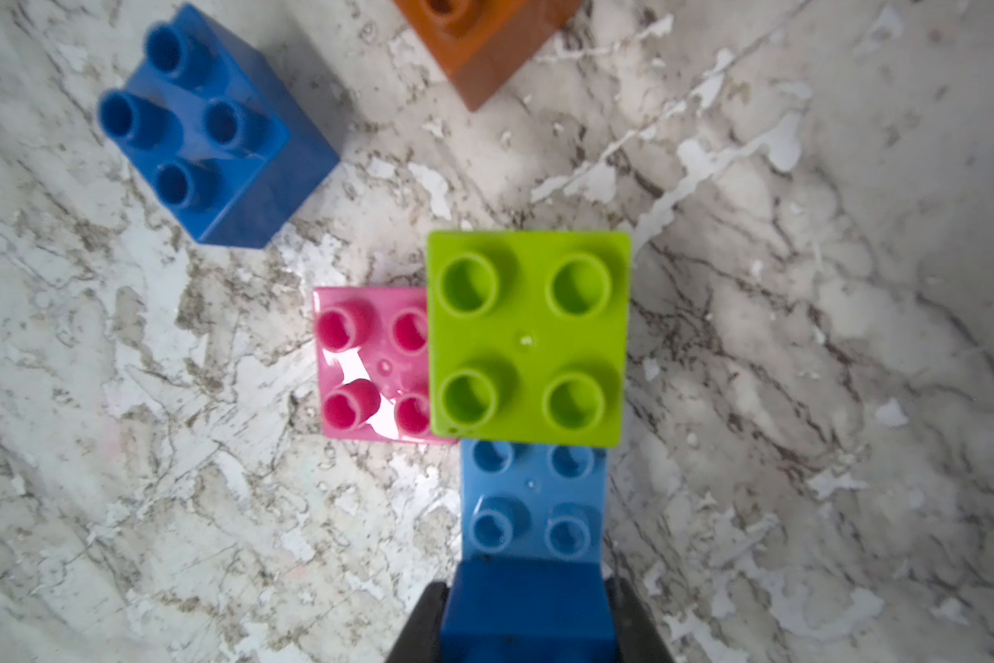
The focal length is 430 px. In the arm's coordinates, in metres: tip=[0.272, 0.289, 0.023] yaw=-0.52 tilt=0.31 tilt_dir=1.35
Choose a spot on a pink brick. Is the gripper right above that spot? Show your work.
Pink brick: at (369, 320)
Spot straight below the gripper: (518, 610)
Gap right in the picture ~ -0.032 m
Gap up in the picture ~ 0.059 m
Picture right, in the arm's axes = (cos(yaw), sin(yaw)) = (cos(-0.52), sin(-0.52)) = (0.868, -0.497)
Picture up, in the arm's axes = (-sin(yaw), cos(yaw)) = (0.497, 0.868)
Move = gap right * picture right + gap up * picture up = -0.032 * (0.868, -0.497) + 0.059 * (0.497, 0.868) = (0.002, 0.067) m
Target = tip + move = (0.272, 0.289) + (0.002, 0.067) = (0.274, 0.356) m
Length of the move = sqrt(0.002**2 + 0.067**2) = 0.067 m
Lined up (within 0.02 m)? 0.067 >= 0.02, so no
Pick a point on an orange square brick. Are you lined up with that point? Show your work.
Orange square brick: at (480, 25)
Spot straight below the gripper: (518, 610)
Gap right in the picture ~ -0.008 m
Gap up in the picture ~ 0.109 m
Picture right, in the arm's axes = (cos(yaw), sin(yaw)) = (cos(-0.52), sin(-0.52)) = (0.868, -0.497)
Picture up, in the arm's axes = (-sin(yaw), cos(yaw)) = (0.497, 0.868)
Move = gap right * picture right + gap up * picture up = -0.008 * (0.868, -0.497) + 0.109 * (0.497, 0.868) = (0.047, 0.099) m
Target = tip + move = (0.272, 0.289) + (0.047, 0.099) = (0.319, 0.388) m
Length of the move = sqrt(0.047**2 + 0.099**2) = 0.110 m
Lined up (within 0.02 m)? 0.110 >= 0.02, so no
